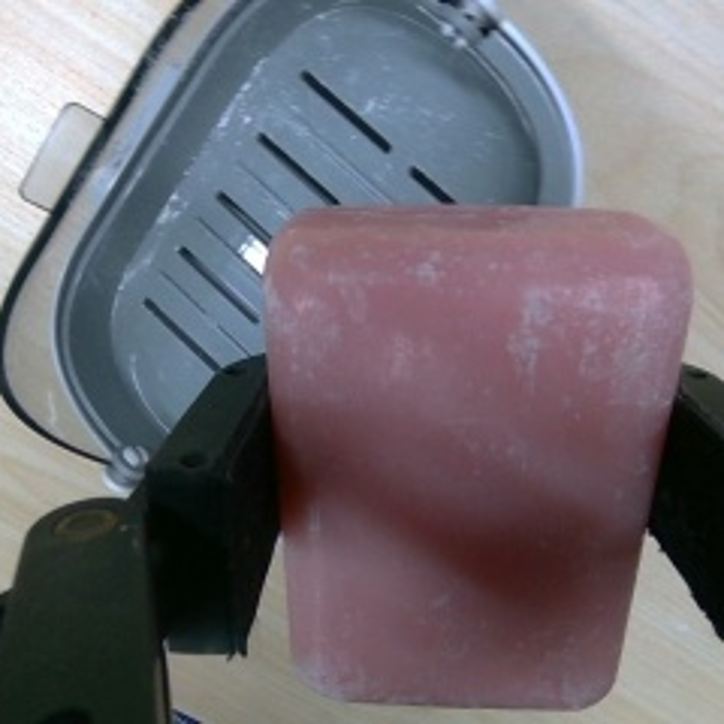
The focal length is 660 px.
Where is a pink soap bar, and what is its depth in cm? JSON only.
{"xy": [478, 327], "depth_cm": 7.6}
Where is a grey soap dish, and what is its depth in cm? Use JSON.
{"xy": [309, 104], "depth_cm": 15.6}
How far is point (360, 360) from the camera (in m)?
0.079
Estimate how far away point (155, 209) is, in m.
0.155
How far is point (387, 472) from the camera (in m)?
0.084
